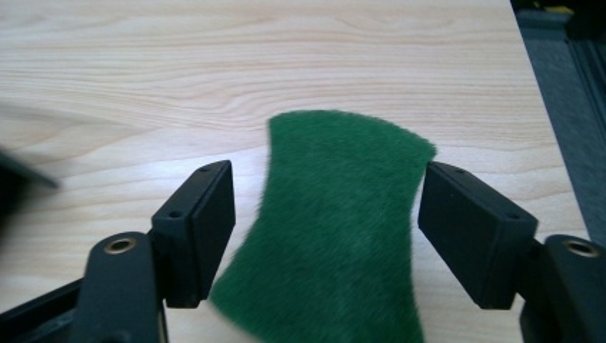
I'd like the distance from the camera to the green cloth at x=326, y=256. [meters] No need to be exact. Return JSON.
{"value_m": 0.11}
